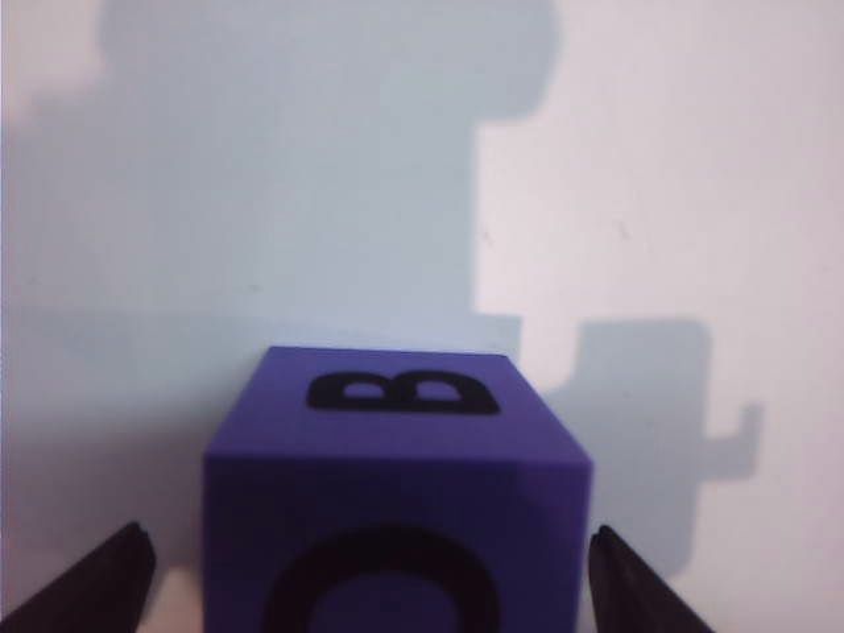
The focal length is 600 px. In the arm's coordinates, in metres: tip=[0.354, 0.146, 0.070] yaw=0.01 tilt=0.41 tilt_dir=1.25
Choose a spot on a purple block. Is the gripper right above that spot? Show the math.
Purple block: pixel (397, 489)
Where the gripper would land: (373, 548)
Gap right in the image ~ 0.003 m
Gap up in the image ~ 0.017 m
Image right, in the arm's axes = (cos(yaw), sin(yaw)) = (cos(0.01), sin(0.01)) = (1.000, 0.010)
Image up, in the arm's axes = (-sin(yaw), cos(yaw)) = (-0.010, 1.000)
Move = gap right * image right + gap up * image up = 0.003 * (1.000, 0.010) + 0.017 * (-0.010, 1.000) = (0.003, 0.017) m
New position = tip + move = (0.354, 0.146) + (0.003, 0.017) = (0.357, 0.163) m
Distance to move = sqrt(0.003**2 + 0.017**2) = 0.017 m
Lined up (within 0.02 m)? 0.017 < 0.02, so yes
